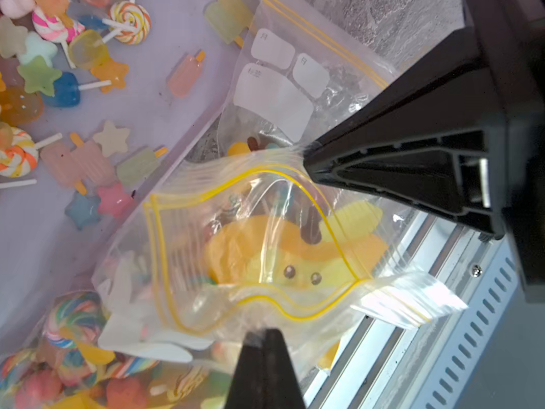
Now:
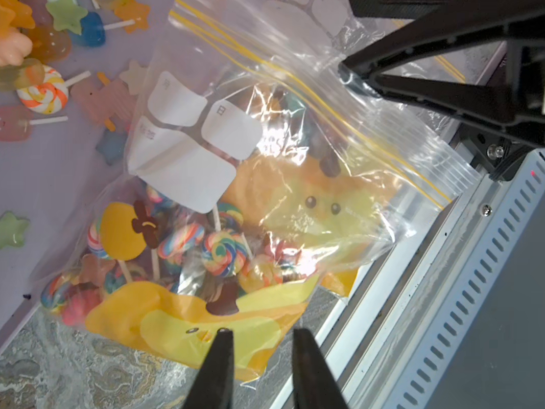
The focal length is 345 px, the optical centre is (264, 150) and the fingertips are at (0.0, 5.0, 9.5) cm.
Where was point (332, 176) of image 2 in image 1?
[313, 243]
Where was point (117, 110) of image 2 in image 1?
[89, 172]
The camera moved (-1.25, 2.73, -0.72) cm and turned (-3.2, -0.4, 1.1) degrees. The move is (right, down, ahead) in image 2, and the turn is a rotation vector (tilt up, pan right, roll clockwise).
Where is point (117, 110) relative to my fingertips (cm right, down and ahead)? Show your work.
In image 1: (89, 172)
Lens distortion: small, but non-square pixels can throw off triangulation
Estimated depth ~ 22.6 cm
Right of the camera = (x - centre x) * depth / focal length = (117 - 264) * 22.6 / 345 = -9.6 cm
Down from the camera = (y - centre y) * depth / focal length = (110 - 150) * 22.6 / 345 = -2.6 cm
From the fingertips = (right, down, depth) - fingertips = (-9.6, -2.6, 22.6) - (0.0, 5.0, 9.5) = (-9.6, -7.6, 13.1) cm
If I closed now, would that point be between the fingertips? no
